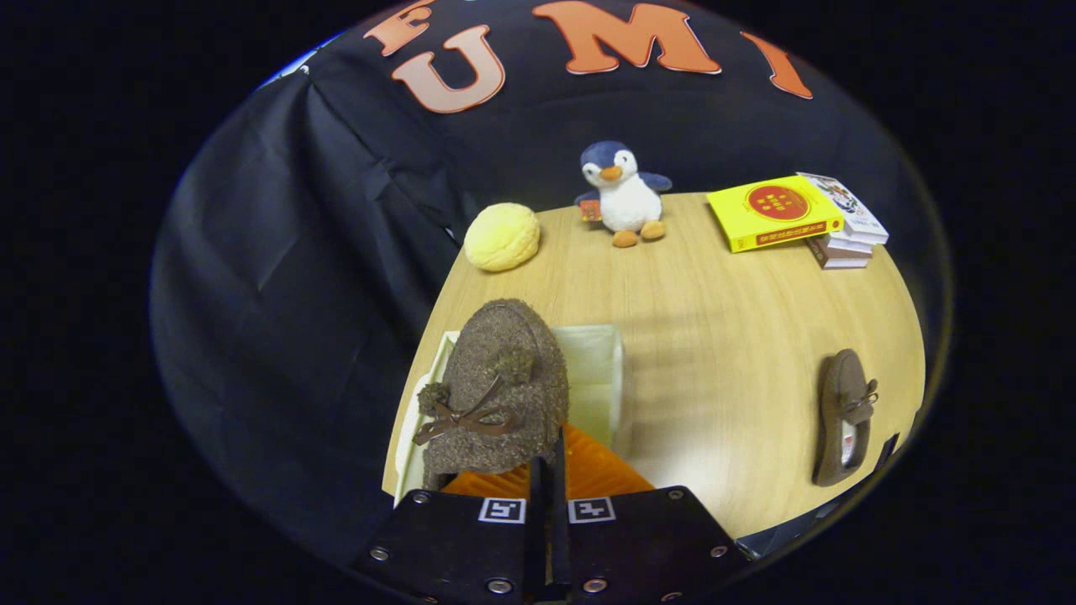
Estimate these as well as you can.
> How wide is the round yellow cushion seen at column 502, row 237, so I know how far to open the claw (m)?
That'd be about 0.147 m.
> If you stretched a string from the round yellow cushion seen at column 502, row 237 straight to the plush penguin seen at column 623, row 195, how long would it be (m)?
Straight line: 0.237 m.
